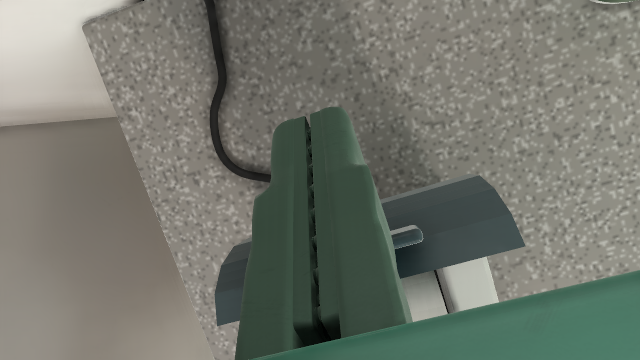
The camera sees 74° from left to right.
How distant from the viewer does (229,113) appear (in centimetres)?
30.4

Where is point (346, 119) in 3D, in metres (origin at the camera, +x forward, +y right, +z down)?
(0.115, 0.007, -0.016)

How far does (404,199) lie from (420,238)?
44 mm

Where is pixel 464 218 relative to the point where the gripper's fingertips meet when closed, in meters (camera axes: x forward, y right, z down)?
(-0.010, 0.047, 0.035)

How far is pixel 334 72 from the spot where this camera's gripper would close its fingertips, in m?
0.156

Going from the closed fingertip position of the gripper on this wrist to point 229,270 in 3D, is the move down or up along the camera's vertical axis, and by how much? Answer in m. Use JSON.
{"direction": "down", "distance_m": 0.055}

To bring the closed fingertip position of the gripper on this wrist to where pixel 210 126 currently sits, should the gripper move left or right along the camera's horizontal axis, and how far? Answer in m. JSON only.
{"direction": "left", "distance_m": 0.077}

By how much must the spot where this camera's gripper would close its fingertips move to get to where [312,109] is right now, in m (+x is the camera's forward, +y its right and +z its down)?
(0.153, -0.004, -0.027)

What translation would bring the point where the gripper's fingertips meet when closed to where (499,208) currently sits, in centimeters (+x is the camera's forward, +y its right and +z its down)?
(-1.2, 5.7, 3.1)

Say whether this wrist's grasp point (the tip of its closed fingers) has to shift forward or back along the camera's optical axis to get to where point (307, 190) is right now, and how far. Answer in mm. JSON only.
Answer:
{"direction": "back", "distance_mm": 49}

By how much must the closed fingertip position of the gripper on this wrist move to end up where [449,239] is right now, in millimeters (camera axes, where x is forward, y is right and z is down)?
(-13, 41, 41)

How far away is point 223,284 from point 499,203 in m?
0.096

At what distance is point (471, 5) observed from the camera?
0.275 m

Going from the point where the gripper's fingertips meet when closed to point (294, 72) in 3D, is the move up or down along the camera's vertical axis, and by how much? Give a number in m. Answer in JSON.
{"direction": "up", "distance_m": 0.052}

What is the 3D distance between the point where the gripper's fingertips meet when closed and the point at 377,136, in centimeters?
15.8

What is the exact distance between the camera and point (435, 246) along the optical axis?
13.1 cm

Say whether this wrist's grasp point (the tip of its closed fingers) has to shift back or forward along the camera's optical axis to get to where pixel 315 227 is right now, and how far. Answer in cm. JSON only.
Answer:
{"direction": "back", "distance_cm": 5.3}

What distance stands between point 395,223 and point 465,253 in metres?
0.025

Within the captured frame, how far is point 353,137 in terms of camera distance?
11.0 centimetres

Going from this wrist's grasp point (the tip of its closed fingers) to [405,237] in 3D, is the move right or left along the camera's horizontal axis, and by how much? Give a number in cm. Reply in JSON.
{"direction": "right", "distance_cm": 2.5}
